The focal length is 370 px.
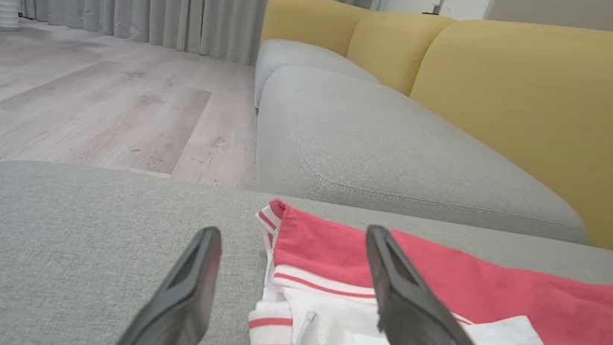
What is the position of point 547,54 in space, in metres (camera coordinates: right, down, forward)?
(0.588, -0.286, 0.930)

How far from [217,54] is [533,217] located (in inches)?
129.25

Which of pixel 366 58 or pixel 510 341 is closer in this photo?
pixel 510 341

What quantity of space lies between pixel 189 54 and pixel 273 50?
1495 mm

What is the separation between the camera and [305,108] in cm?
85.6

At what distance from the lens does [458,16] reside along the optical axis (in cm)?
195.2

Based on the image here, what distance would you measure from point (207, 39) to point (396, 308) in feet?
11.91

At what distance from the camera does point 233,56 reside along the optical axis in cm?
346.8

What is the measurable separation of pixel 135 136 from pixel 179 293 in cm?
142.3

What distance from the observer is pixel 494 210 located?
588mm

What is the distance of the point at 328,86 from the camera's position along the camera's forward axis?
3.576 ft

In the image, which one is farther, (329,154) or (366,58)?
(366,58)

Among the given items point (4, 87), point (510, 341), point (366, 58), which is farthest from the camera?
point (366, 58)

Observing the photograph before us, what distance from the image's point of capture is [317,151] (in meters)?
0.62

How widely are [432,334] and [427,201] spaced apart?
0.52 m

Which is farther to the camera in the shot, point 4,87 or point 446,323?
point 4,87

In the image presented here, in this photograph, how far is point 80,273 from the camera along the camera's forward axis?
202 mm

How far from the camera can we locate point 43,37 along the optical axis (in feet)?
8.25

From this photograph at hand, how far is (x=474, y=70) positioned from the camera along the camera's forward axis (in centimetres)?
120.2

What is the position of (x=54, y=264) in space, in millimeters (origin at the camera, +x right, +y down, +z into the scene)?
(-151, 55, 205)

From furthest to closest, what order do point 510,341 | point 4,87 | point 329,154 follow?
point 4,87
point 329,154
point 510,341

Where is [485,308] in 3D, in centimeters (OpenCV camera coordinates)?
(11.8, 9.0, 23.6)

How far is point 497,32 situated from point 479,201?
811 mm
